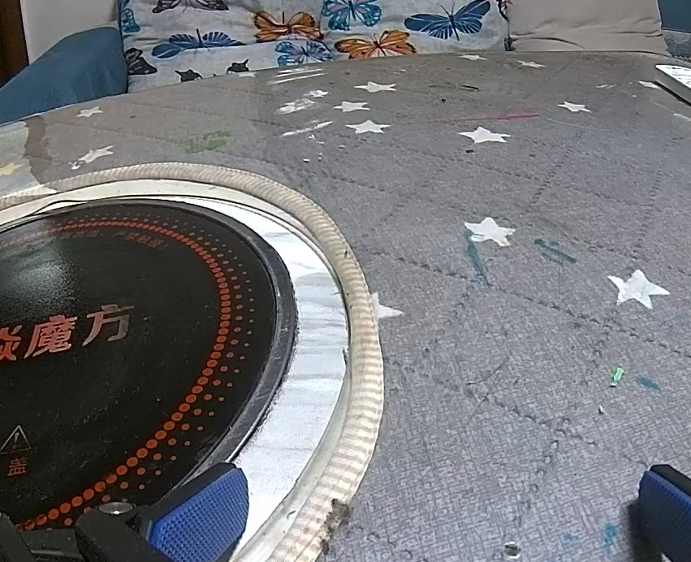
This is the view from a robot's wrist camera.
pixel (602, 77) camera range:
47.5 cm.
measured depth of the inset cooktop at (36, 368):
20.4 cm.
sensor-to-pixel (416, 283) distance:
22.6 cm.
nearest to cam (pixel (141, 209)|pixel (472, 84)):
Pixel (141, 209).
